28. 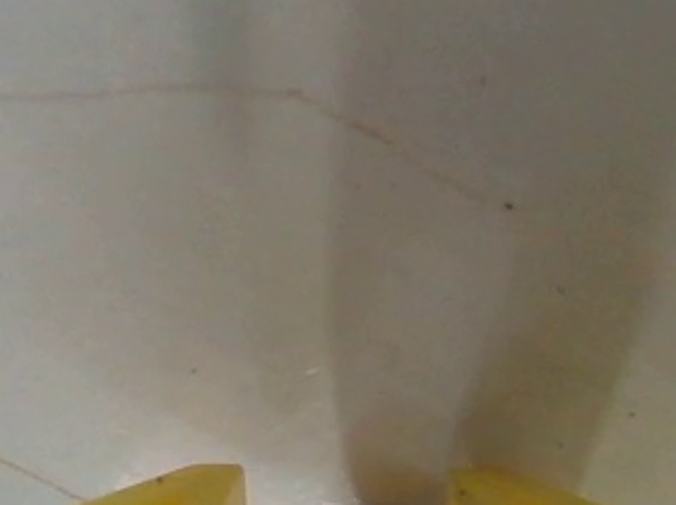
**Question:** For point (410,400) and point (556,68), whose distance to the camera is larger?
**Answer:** Farther: point (410,400)

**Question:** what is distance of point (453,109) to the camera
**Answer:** Its depth is about 66 mm.

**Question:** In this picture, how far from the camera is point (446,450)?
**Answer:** It's 93 mm away.

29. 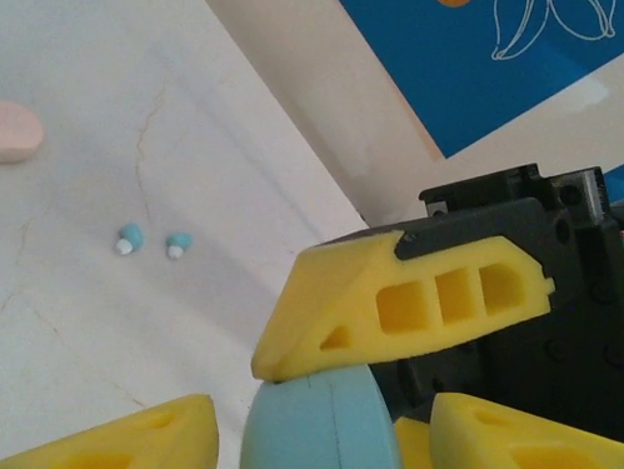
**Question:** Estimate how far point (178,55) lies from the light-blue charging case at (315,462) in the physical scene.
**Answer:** I get 563 mm.

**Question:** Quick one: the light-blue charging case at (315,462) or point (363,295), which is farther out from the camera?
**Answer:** Point (363,295), by depth.

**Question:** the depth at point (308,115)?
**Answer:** The depth is 757 mm.

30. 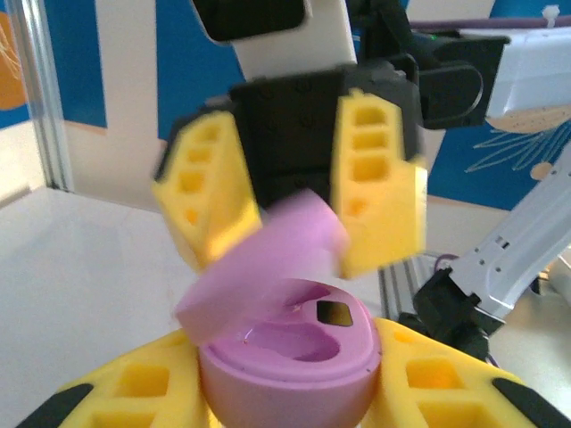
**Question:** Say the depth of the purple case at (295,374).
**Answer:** It's roughly 65 mm from the lens.

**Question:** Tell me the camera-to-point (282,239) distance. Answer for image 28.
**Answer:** Estimated at 78 mm.

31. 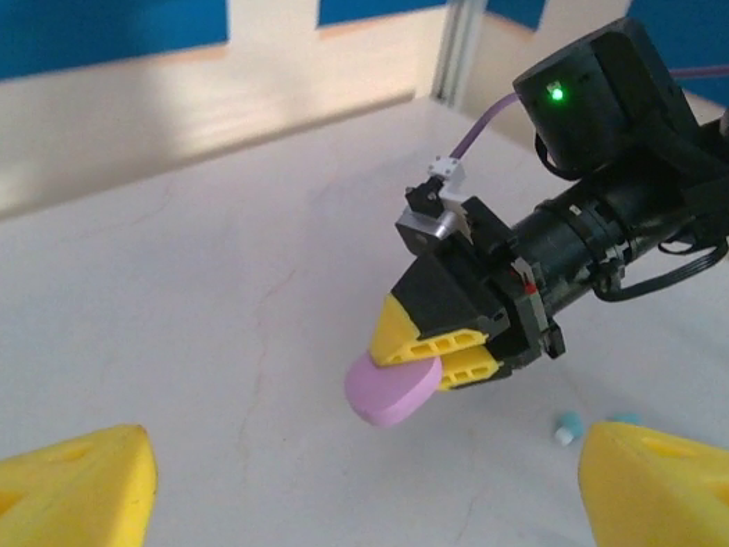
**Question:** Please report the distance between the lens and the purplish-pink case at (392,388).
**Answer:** 301 mm.

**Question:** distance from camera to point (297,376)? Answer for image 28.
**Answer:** Looks like 90 mm.

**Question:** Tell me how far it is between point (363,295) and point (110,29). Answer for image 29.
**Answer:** Straight line: 505 mm.

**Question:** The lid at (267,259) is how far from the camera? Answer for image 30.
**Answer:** Somewhere near 67 mm.

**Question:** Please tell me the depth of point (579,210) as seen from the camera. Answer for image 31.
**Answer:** Point (579,210) sits about 302 mm away.

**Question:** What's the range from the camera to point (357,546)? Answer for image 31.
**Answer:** The camera is 346 mm from point (357,546).

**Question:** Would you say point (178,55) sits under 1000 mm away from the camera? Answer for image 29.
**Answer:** Yes

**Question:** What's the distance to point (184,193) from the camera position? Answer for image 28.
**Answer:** 77 mm from the camera.

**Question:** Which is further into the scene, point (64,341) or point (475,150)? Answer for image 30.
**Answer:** Point (475,150), it's more distant.

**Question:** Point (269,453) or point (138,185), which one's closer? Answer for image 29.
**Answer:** That's point (269,453).

